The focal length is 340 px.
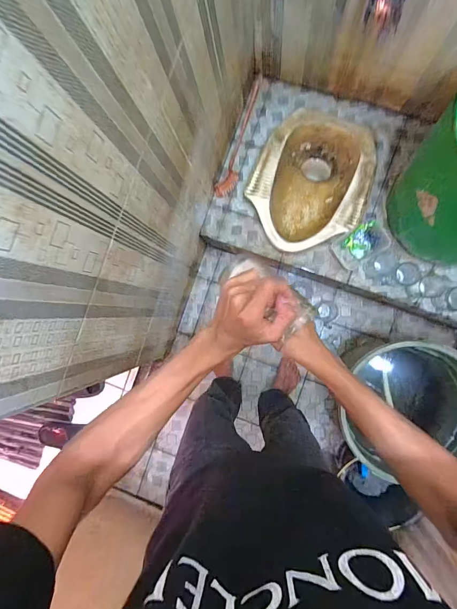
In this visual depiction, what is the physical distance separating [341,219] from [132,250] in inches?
29.05

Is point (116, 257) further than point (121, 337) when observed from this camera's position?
No

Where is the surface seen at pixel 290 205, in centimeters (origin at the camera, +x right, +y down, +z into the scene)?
(22.7, -36.5, 124.7)

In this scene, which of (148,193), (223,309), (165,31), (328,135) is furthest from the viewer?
(328,135)

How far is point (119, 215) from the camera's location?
2.211 feet

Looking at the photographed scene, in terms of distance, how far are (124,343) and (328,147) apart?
1020mm

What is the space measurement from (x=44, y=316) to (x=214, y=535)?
1.475ft

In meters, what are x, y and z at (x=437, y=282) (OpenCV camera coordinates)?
(0.714, -0.076, 1.158)

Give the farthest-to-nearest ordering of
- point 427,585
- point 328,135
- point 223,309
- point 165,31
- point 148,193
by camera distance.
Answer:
point 328,135 → point 148,193 → point 165,31 → point 223,309 → point 427,585

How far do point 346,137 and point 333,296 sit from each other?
57.2cm

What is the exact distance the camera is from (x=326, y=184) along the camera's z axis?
4.182 feet

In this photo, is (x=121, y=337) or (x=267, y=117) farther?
(x=267, y=117)

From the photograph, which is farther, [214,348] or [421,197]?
[421,197]

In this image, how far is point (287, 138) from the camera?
116.9 cm

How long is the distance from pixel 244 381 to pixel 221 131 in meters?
0.942

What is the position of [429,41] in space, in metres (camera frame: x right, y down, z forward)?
(0.530, -0.694, 0.895)

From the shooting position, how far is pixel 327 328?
1.343 meters

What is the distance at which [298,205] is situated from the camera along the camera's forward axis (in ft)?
4.107

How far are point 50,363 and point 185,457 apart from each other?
0.315 meters

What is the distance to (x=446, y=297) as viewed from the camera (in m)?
1.078

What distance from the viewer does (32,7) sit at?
360 mm

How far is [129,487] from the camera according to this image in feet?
4.685

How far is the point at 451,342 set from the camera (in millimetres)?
1302
